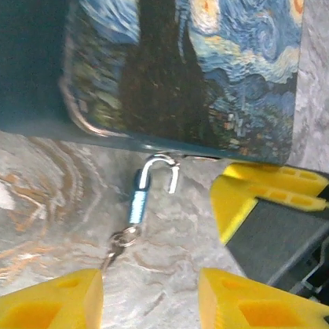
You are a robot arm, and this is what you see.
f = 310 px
Determine whether the blue-and-yellow painted tin @ column 181, row 68 is positioned farther from the camera than the key @ column 119, row 251.
=> no
From this vantage point, how far off is the small silvery padlock @ column 138, row 204?
=> about 8.1 inches
Who's closer to the camera, the point at column 140, row 80 or the point at column 160, row 249?
=> the point at column 140, row 80
